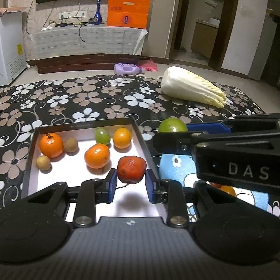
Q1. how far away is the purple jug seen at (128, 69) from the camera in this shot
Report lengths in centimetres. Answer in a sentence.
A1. In this image, the depth of the purple jug seen at (128, 69) is roughly 154.7 cm.

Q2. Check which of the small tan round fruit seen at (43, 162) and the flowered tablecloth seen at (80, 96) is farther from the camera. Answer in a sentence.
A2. Measured from the camera, the farther of the small tan round fruit seen at (43, 162) and the flowered tablecloth seen at (80, 96) is the flowered tablecloth.

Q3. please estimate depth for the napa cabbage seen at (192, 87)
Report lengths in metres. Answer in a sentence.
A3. From the lens, the napa cabbage seen at (192, 87) is about 0.397 m away.

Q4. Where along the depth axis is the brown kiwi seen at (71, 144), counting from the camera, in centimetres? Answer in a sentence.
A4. From the lens, the brown kiwi seen at (71, 144) is about 24.5 cm away.

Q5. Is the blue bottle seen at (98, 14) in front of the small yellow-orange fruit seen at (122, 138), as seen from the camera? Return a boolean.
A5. false

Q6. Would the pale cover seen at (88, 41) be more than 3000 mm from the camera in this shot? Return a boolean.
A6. false

